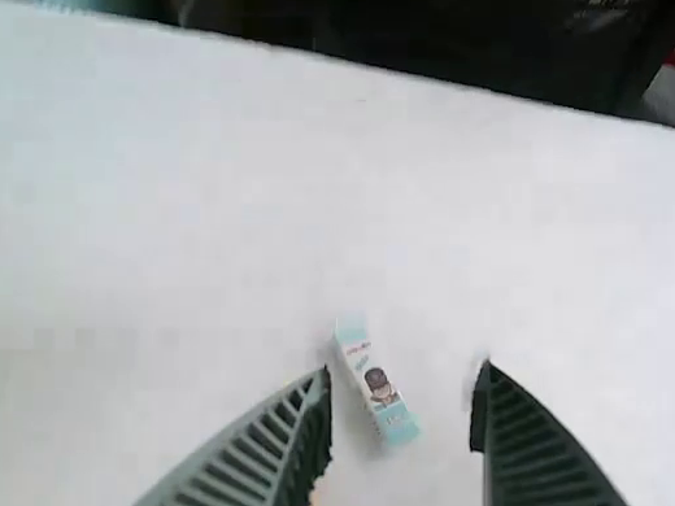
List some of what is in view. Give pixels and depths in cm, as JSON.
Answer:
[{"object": "eraser", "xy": [375, 400], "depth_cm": 24.4}]

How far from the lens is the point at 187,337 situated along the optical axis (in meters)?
0.249

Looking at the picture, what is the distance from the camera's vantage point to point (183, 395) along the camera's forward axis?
240mm

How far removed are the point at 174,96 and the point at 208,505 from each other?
0.237m

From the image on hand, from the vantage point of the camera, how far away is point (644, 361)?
274 mm

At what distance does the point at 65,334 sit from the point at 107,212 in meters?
0.056

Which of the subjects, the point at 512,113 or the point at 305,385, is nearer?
the point at 305,385

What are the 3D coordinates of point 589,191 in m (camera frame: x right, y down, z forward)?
(0.131, -0.032, 0.303)

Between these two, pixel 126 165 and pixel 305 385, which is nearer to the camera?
pixel 305 385

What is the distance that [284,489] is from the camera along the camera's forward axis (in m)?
0.100

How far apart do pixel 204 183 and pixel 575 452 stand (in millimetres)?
214

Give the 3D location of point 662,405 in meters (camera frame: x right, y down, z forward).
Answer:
(0.149, 0.070, 0.267)

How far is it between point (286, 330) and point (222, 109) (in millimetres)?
115

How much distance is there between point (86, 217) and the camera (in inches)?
10.31

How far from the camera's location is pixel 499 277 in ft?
0.915

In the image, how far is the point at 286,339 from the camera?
0.835 ft

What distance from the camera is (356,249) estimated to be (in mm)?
274

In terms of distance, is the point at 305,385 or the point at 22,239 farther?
the point at 22,239
